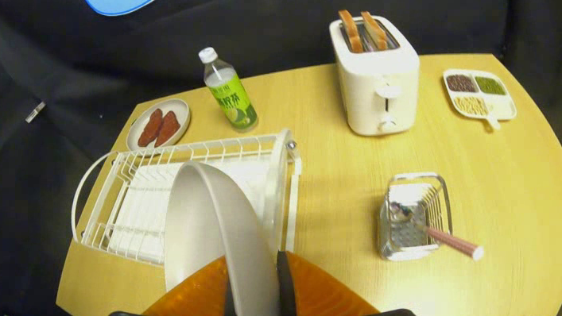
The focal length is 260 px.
Measured point to point, the dish at pixel (159, 124) and the basket at pixel (414, 215) are 61.0cm apart.
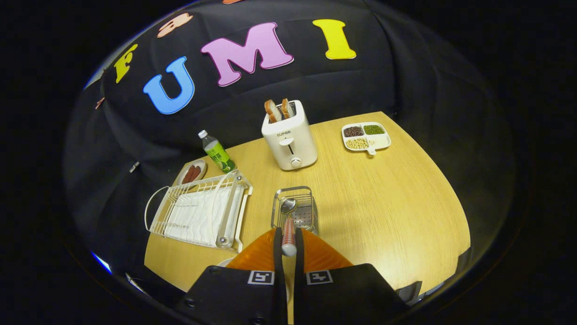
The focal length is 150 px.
Measured point to point, the surface at (300, 259) and the white toaster at pixel (290, 137) are 32.8cm apart.
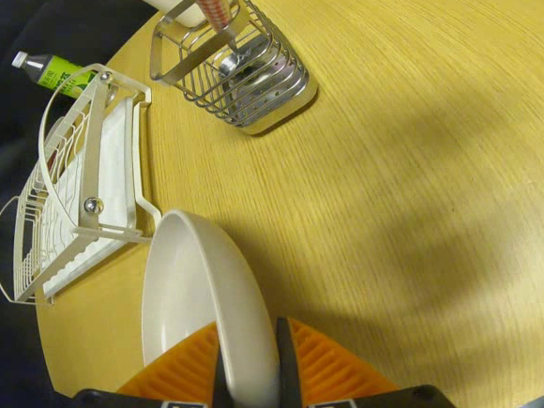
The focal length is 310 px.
Measured point to point, the surface at (266, 74) and the surface at (423, 320) are 18.6cm apart.
